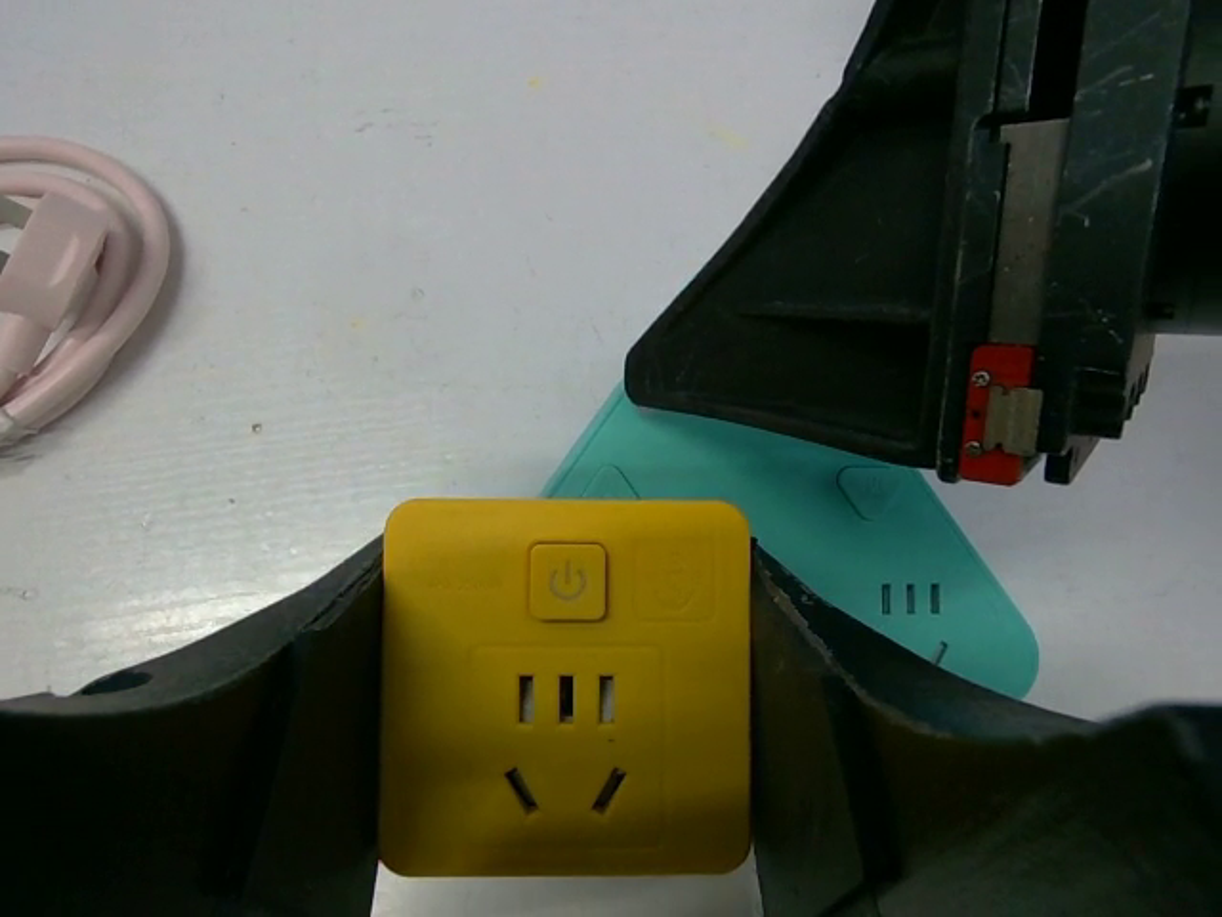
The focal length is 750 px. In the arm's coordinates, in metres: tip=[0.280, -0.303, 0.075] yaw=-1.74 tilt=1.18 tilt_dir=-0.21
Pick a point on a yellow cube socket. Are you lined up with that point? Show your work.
Yellow cube socket: at (566, 654)
Spot straight below the gripper: (578, 552)
Error right in the image ≈ -0.003 m
Error up in the image ≈ -0.021 m
Image right, in the arm's axes = (cos(yaw), sin(yaw)) = (cos(-1.74), sin(-1.74)) = (-0.168, -0.986)
Image up, in the arm's axes = (-sin(yaw), cos(yaw)) = (0.986, -0.168)
Move = error right × image right + error up × image up = -0.003 × (-0.168, -0.986) + (-0.021) × (0.986, -0.168) = (-0.020, 0.006) m
New position = tip + move = (0.280, -0.303) + (-0.020, 0.006) = (0.260, -0.297) m
Distance to move = √((-0.020)² + 0.006²) = 0.021 m
Lined up (within 0.02 m)? 0.021 ≥ 0.02, so no
